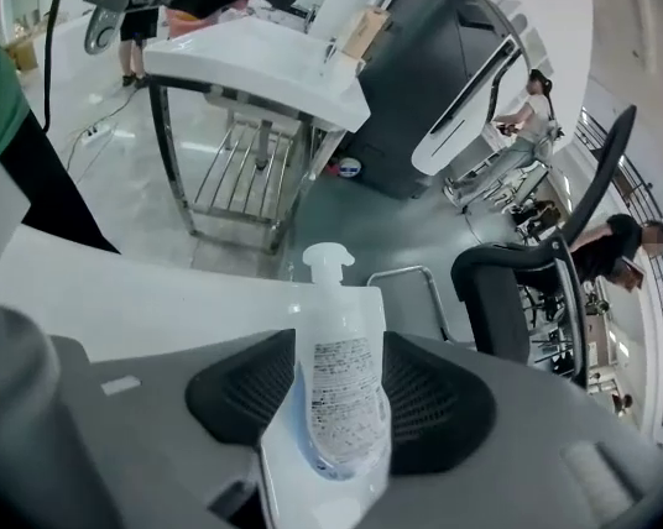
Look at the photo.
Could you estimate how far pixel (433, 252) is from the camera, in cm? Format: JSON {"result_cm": 105.4}
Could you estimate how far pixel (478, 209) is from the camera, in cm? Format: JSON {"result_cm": 187.1}
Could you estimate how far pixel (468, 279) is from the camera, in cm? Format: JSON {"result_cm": 39.0}
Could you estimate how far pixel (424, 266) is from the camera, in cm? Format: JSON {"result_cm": 97.1}
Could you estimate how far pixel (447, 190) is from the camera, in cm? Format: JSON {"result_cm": 146.3}
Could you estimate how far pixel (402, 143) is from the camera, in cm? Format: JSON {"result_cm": 71.8}
